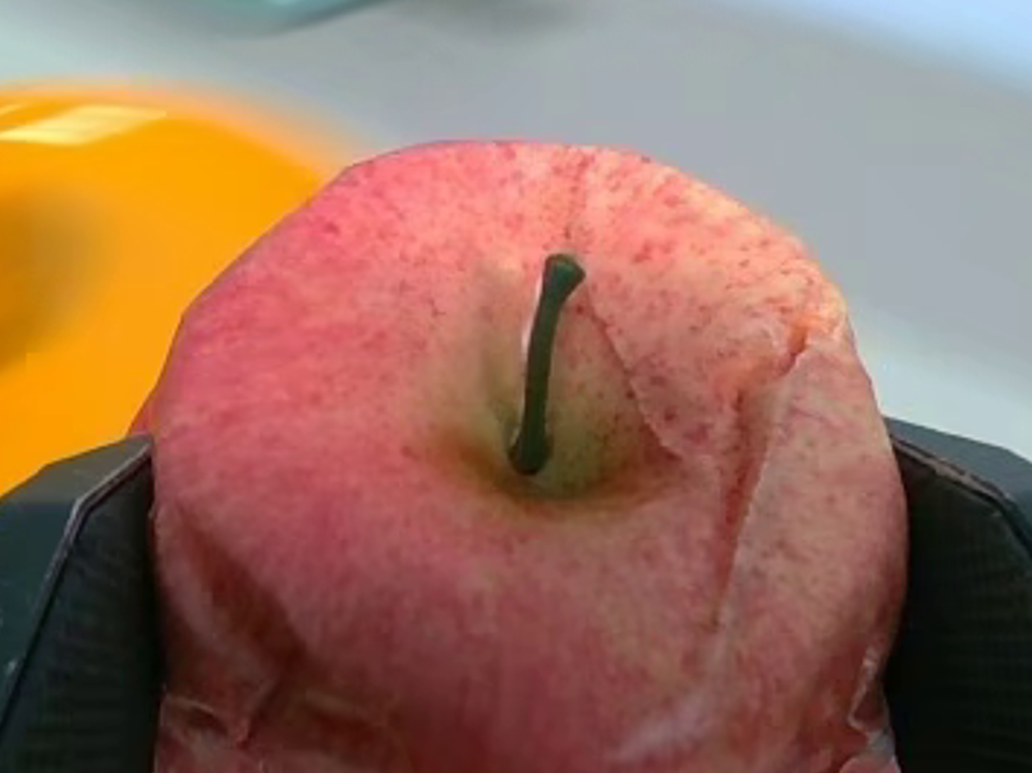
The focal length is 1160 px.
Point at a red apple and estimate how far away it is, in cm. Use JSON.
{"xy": [526, 742], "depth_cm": 7.0}
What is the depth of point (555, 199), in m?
0.096
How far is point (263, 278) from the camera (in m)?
0.092
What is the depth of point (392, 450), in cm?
8.0
